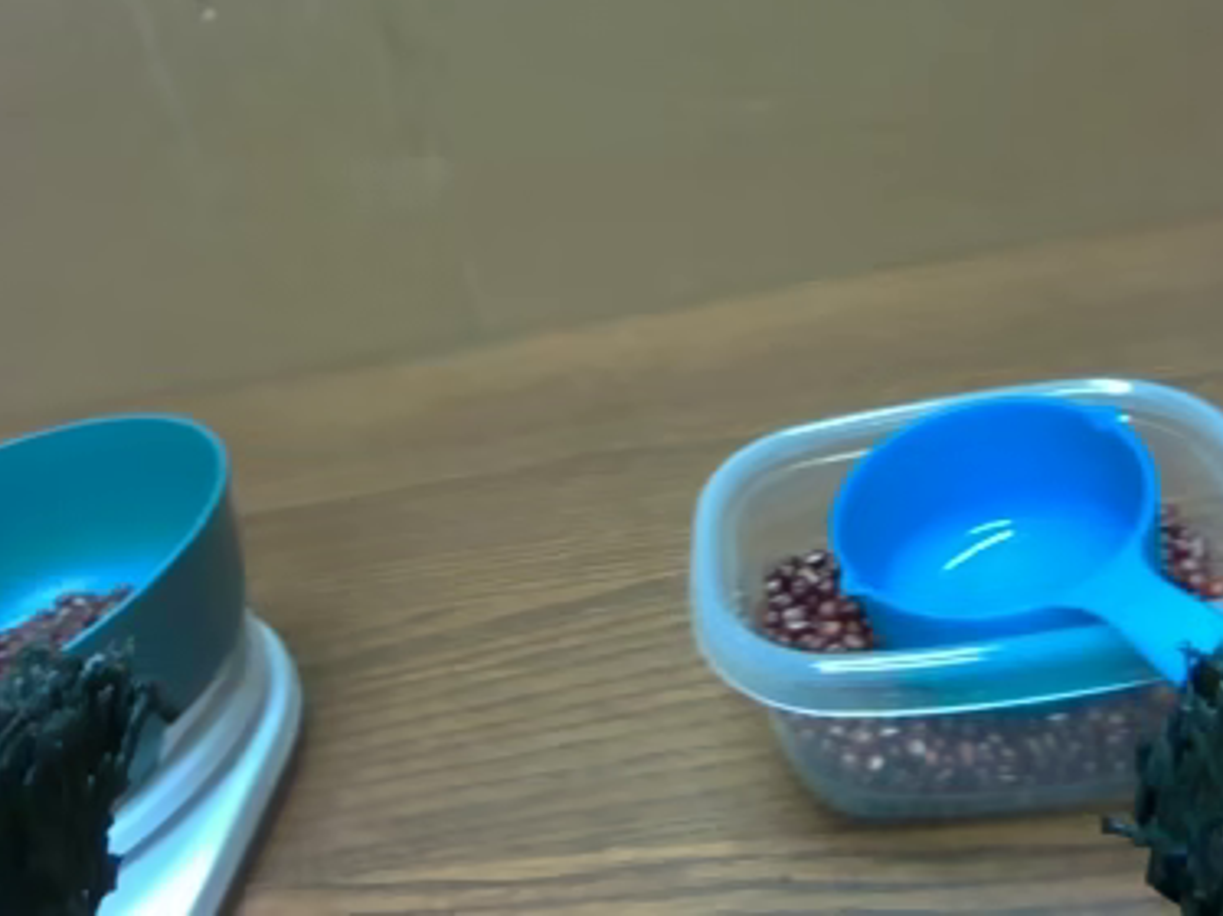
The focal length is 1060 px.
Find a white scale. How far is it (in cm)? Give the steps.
Location: (188, 819)
Opposite edges: (162, 756), (264, 808)
Apparent span = sqrt((264 - 162)^2 + (808 - 756)^2) = 114 px
Actual span: about 3.6 cm
Distance = focal length * actual span / apparent span = 1060 * 3.6 / 114 = 33.5 cm
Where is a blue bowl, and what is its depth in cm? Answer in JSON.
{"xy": [86, 508], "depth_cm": 40.0}
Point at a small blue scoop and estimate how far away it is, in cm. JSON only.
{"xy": [995, 518], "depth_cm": 32.7}
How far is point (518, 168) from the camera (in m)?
0.620
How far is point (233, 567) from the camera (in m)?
0.338
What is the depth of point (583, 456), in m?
0.505
